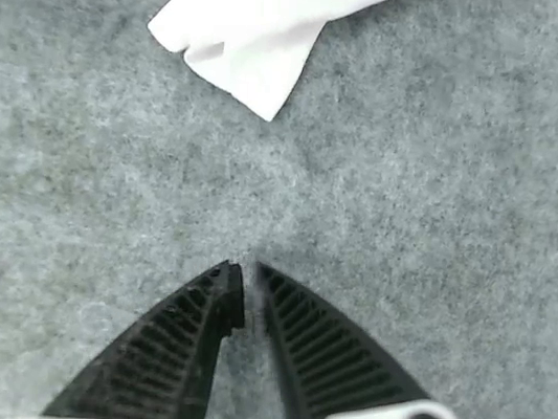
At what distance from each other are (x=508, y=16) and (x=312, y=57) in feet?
0.204

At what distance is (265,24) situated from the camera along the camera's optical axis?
12.0 centimetres

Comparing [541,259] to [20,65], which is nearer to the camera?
[20,65]

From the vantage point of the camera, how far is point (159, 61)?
0.402 feet

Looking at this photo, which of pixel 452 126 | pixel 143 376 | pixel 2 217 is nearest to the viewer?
pixel 143 376

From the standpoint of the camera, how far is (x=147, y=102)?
4.80 inches

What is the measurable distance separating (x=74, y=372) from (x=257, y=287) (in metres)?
0.048

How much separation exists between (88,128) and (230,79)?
0.125 feet

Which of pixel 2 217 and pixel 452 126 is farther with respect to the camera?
pixel 452 126

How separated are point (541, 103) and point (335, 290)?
0.085 m

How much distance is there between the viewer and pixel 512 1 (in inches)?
5.65

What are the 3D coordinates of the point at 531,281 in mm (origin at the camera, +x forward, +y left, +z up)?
(142, -75, -21)

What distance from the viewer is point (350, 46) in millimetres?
133

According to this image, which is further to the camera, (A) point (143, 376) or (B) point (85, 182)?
(B) point (85, 182)

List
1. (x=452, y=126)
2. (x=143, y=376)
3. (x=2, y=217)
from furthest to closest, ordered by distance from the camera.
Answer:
(x=452, y=126) → (x=2, y=217) → (x=143, y=376)

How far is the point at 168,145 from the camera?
0.123 meters

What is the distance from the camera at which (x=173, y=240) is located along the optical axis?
0.400ft

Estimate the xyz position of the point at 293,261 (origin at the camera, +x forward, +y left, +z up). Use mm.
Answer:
(129, -4, -14)

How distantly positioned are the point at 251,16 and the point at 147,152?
0.141 feet

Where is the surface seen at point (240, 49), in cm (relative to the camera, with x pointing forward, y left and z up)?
(12.1, 1.0, 4.1)

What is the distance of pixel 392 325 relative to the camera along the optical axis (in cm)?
13.4

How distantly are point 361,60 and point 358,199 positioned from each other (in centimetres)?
3.9

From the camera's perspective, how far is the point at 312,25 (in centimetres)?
12.5
